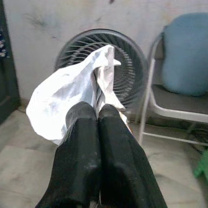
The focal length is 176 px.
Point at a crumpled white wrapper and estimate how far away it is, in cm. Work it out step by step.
Location: (74, 89)
Endpoints: (26, 112), (113, 85)
Apparent span = sqrt((113 - 26)^2 + (112 - 85)^2) = 91 px
True span ≈ 5.9 cm
Depth = focal length * true span / apparent span = 176 * 5.9 / 91 = 11.4 cm
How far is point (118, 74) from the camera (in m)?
0.49
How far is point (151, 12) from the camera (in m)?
1.00
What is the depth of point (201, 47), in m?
0.91
